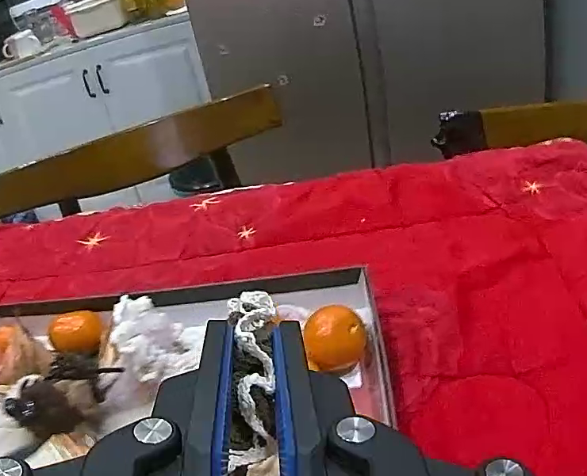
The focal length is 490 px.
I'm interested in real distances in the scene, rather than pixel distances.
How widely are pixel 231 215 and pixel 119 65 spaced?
4.364ft

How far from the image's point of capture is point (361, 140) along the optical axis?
127.7 centimetres

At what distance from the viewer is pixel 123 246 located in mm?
469

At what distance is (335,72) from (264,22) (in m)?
0.22

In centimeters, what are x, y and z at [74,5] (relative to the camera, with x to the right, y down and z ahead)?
(-75.8, -81.5, 145.6)

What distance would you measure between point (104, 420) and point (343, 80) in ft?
3.54

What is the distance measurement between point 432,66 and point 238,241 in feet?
3.00

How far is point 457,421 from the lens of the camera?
266 mm

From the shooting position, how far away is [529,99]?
1.18 metres

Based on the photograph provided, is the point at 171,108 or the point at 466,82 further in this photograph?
the point at 171,108

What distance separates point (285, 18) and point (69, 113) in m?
0.99

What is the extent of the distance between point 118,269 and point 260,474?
28.7cm

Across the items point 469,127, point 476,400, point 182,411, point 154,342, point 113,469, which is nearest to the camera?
point 113,469

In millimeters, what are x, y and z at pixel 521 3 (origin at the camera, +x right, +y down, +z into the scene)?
(585, -573, 1030)

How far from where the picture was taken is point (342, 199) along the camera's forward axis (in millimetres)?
464

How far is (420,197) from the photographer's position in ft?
1.46

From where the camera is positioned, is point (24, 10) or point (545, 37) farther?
point (24, 10)

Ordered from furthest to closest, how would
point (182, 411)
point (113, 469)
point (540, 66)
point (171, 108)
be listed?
1. point (171, 108)
2. point (540, 66)
3. point (182, 411)
4. point (113, 469)

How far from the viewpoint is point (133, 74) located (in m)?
1.57

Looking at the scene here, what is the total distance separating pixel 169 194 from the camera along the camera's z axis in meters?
1.69

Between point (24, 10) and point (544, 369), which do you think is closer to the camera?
point (544, 369)

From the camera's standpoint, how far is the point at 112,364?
0.849 feet

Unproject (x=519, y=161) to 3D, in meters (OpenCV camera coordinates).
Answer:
(0.229, -0.074, 0.452)
